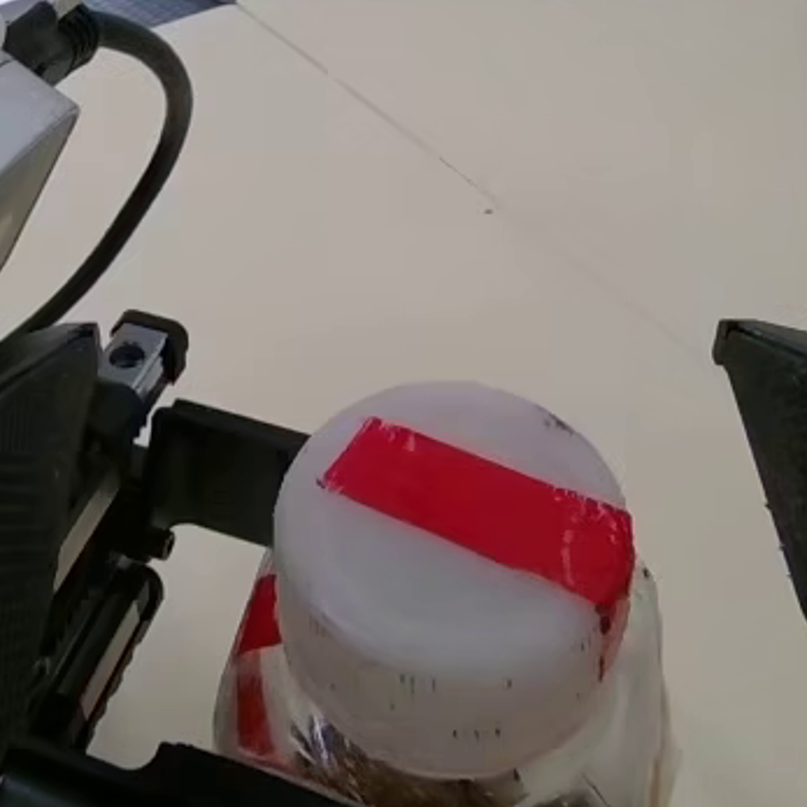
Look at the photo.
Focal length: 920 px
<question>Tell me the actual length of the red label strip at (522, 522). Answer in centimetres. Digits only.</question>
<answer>3.0</answer>
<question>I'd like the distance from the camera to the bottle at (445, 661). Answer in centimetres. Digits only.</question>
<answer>8.1</answer>
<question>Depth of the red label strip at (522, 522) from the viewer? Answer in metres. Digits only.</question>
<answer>0.090</answer>
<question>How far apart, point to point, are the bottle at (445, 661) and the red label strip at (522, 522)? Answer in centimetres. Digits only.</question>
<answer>1.6</answer>
